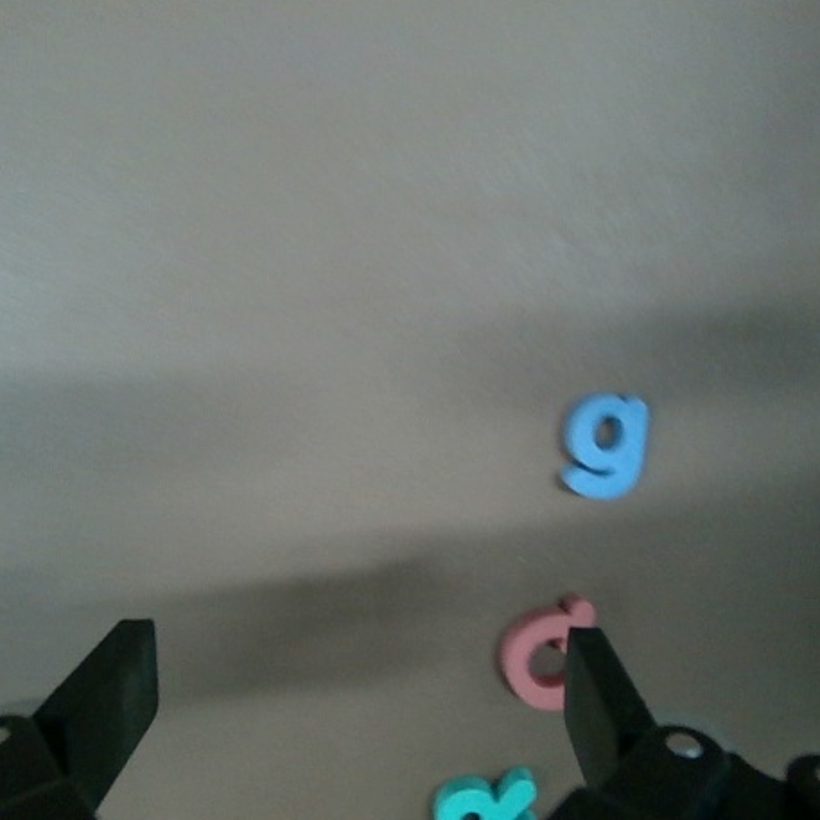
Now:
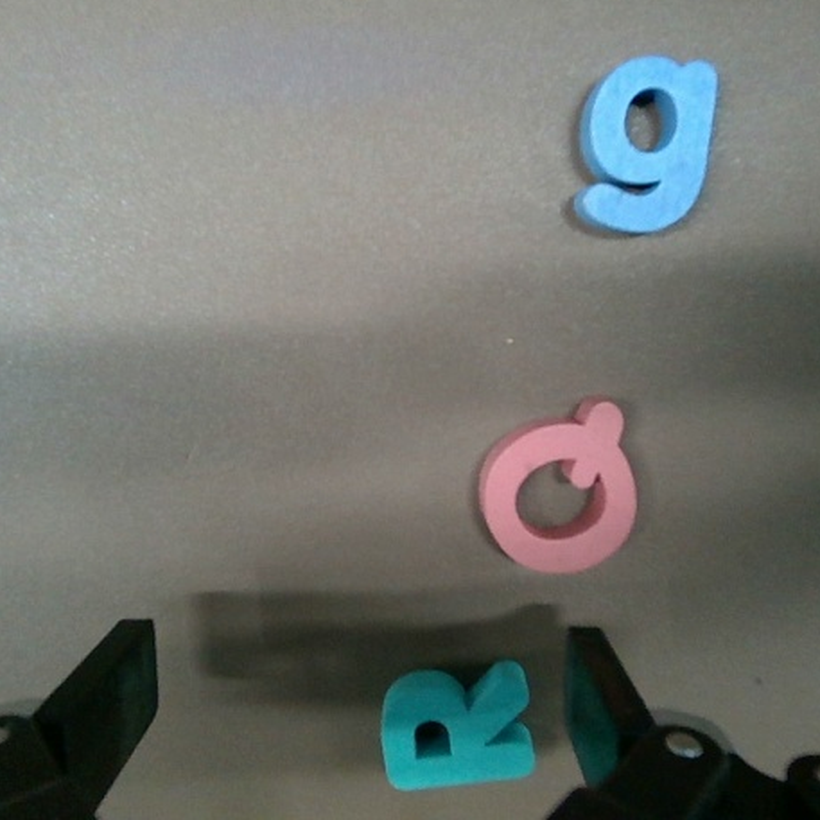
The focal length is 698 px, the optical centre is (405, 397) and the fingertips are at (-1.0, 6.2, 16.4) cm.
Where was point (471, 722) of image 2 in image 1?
[497, 811]
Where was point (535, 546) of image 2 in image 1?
[541, 693]
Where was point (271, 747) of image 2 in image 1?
out of view
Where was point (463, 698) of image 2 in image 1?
[491, 795]
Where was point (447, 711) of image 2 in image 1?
[481, 805]
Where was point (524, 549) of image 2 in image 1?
[534, 696]
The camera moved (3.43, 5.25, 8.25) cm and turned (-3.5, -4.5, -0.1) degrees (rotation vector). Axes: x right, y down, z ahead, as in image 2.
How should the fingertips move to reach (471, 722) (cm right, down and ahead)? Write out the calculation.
Same point in image 1: (497, 811)
Lens distortion: small
Without the rotation = (497, 811) rotated by (3.5, 4.5, 0.1) degrees = (549, 760)
Parallax in x = 549 - 471 = 78 px
Pixels from centre = 549 - 405 = 144 px
Depth = (focal length · move right - pixels from centre · move ahead) / parallax = (698 · 3.43 - 144 · 8.25) / 78 = (2394.14 - 1188) / 78 = 1206.14 / 78 = 15.5 cm
Right of the camera = (x - centre x) · depth / focal length = (471 - 405) · 15.5 / 698 = 1.5 cm
Down from the camera = (y - centre y) · depth / focal length = (722 - 397) · 15.5 / 698 = 7.2 cm
From the fingertips = (right, down, depth) - fingertips = (1.5, 7.2, 15.5) - (-1.0, 6.2, 16.4) = (2.5, 1.0, -0.9) cm
Would closing now pinch that exact spot? maybe
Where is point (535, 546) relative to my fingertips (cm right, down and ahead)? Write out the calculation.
Same point in image 1: (541, 693)
Lens distortion: small
Without the rotation = (541, 693) rotated by (3.5, 4.5, 0.1) degrees = (594, 649)
Parallax in y = 649 - 546 = 103 px
Pixels from centre = 649 - 397 = 252 px
Depth = (focal length · move down - pixels from centre · move ahead) / parallax = (698 · 5.25 - 252 · 8.25) / 103 = (3664.5 - 2079) / 103 = 1585.5 / 103 = 15.4 cm
Right of the camera = (x - centre x) · depth / focal length = (535 - 405) · 15.4 / 698 = 2.9 cm
Down from the camera = (y - centre y) · depth / focal length = (546 - 397) · 15.4 / 698 = 3.3 cm
From the fingertips = (right, down, depth) - fingertips = (2.9, 3.3, 15.4) - (-1.0, 6.2, 16.4) = (3.9, -2.9, -1.0) cm
Would closing now pinch that exact spot? no
